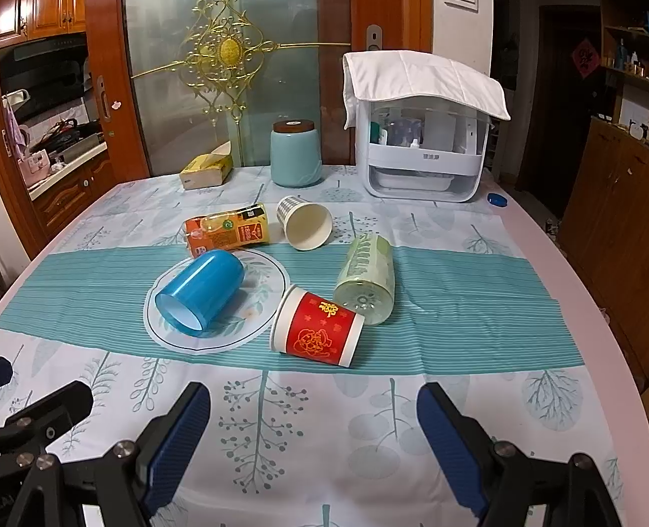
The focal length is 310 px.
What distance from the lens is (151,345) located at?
31.0 centimetres

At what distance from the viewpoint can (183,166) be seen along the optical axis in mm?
816

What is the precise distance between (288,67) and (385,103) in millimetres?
366

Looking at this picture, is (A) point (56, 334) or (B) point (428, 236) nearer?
(A) point (56, 334)

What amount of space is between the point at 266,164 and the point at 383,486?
80.0cm

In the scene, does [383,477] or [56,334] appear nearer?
[383,477]

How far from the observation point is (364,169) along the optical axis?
1.880 feet

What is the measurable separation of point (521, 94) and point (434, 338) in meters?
3.233

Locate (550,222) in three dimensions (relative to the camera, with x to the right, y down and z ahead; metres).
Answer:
(1.729, -0.374, 1.872)

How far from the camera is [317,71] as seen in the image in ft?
2.213

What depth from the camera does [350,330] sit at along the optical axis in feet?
0.886

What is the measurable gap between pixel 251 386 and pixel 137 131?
829mm

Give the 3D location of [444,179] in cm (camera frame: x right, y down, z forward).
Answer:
(24.6, -17.8, 58.2)

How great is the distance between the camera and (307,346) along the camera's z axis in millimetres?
271

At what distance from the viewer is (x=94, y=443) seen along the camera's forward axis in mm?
203

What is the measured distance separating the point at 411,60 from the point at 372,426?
1.888 ft

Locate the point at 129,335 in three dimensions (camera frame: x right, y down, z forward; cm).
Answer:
(-24.7, 8.4, 32.2)

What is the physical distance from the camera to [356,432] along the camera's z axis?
239 millimetres

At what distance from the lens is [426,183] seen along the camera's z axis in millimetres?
590

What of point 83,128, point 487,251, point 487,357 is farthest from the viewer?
point 83,128

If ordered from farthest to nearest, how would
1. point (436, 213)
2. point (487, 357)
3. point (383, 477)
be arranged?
point (436, 213) → point (487, 357) → point (383, 477)

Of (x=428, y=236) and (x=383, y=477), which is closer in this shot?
(x=383, y=477)

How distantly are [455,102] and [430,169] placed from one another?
143 millimetres
